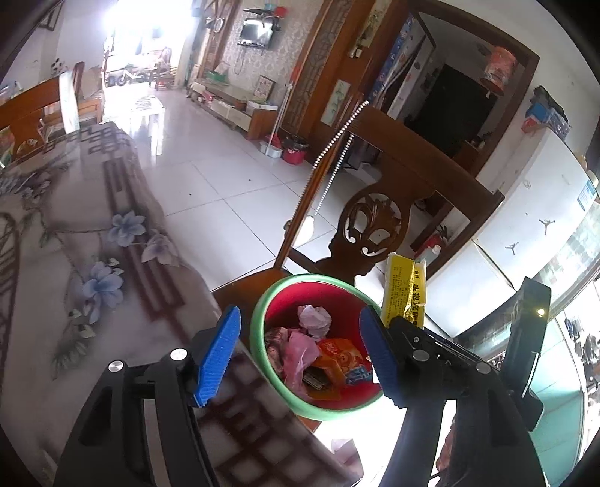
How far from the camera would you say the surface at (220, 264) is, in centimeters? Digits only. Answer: 112.4
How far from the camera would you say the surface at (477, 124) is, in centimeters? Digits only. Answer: 215.5
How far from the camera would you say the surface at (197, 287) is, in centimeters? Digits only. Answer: 23.0
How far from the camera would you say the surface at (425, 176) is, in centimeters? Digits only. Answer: 42.0
